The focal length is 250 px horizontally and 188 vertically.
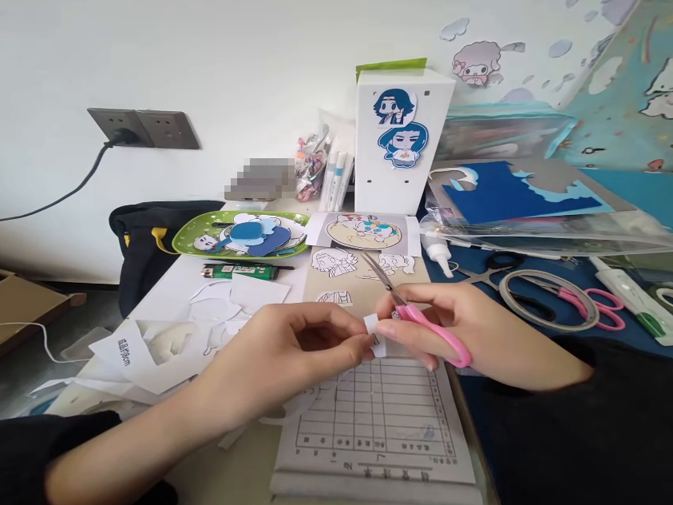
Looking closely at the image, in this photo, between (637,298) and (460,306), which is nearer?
(460,306)

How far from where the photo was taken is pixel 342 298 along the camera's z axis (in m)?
0.26

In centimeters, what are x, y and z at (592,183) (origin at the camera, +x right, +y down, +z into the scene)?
(33.5, -12.1, 31.8)

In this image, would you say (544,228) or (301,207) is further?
(301,207)

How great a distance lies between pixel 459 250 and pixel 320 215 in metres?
0.20

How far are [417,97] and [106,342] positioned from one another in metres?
0.42

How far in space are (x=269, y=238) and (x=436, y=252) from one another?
212 mm

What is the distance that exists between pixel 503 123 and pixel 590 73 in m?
0.17

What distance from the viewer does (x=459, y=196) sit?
30.4 cm

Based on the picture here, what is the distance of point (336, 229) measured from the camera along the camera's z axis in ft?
1.06

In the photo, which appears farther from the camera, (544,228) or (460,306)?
(544,228)

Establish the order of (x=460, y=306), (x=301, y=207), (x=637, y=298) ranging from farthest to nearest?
(x=301, y=207)
(x=637, y=298)
(x=460, y=306)

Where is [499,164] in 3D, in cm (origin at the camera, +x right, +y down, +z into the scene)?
(23.2, -16.7, 34.4)

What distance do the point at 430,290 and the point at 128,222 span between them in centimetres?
65.4

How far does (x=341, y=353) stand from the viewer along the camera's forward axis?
15.2 cm

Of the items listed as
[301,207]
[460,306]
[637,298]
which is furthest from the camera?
[301,207]

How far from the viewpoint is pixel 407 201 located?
0.36 meters

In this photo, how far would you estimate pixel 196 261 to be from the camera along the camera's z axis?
12.47 inches

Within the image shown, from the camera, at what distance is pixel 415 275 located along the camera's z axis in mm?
281

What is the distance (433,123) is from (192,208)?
1.828 ft

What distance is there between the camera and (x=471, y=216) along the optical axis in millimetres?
286

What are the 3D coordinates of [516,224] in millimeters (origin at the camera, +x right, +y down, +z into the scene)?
(206, -43, 284)

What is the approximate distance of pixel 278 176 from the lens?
453 mm
